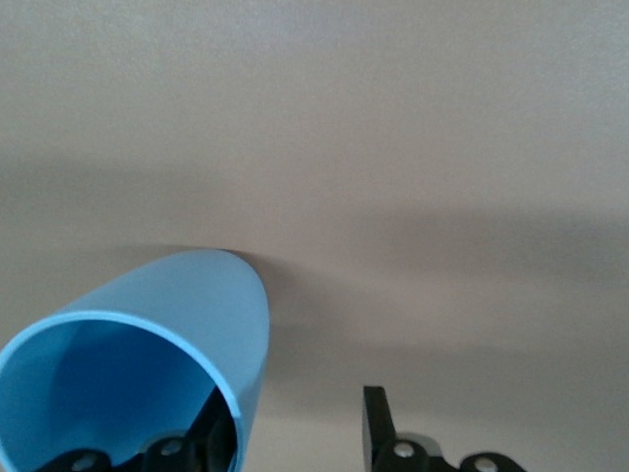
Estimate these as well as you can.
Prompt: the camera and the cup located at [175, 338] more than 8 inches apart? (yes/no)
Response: no

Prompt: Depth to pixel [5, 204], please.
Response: 9.2 inches

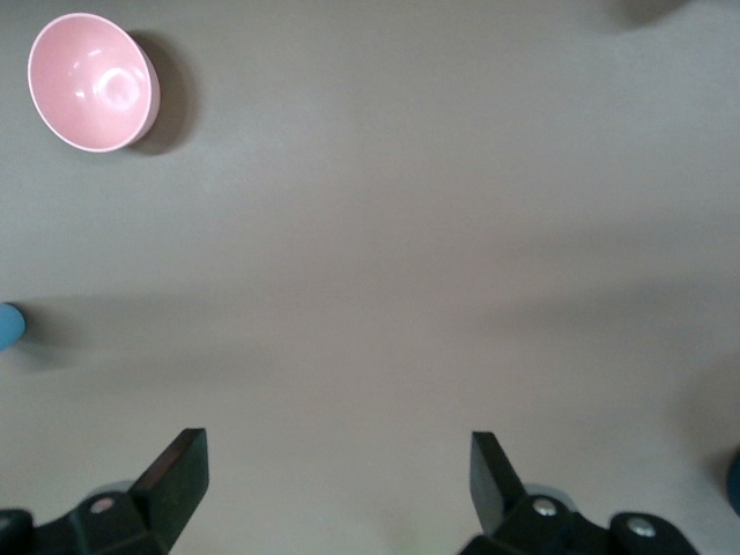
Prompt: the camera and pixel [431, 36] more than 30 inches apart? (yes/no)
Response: no

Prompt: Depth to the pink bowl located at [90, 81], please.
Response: 20.0 inches

